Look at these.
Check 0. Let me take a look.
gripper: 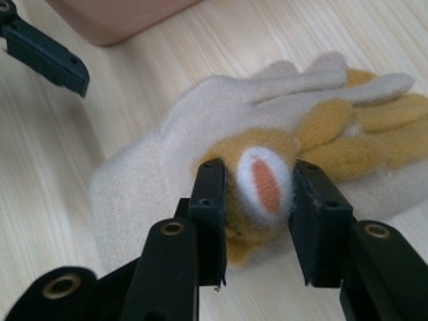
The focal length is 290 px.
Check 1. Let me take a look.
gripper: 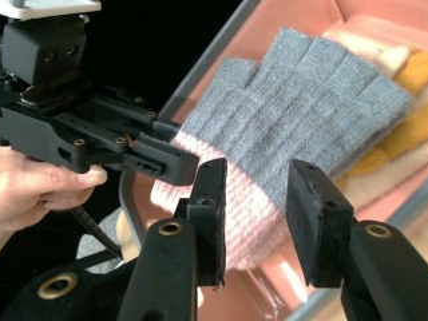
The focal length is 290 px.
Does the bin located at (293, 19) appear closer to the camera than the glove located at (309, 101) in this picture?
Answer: no
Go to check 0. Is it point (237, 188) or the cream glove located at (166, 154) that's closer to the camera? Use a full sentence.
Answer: Between point (237, 188) and the cream glove located at (166, 154), the one closer to the camera is point (237, 188).
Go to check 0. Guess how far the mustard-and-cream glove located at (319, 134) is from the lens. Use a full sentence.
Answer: Relative to the camera, the mustard-and-cream glove located at (319, 134) sits at a depth of 10.8 cm.
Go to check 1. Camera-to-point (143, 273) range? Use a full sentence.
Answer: The estimated depth of point (143, 273) from the camera is 5.5 cm.
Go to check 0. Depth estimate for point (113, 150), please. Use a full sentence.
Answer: Point (113, 150) appears at a camera distance of 21.5 cm.
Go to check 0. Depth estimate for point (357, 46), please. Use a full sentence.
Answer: Relative to the camera, point (357, 46) sits at a depth of 21.7 cm.
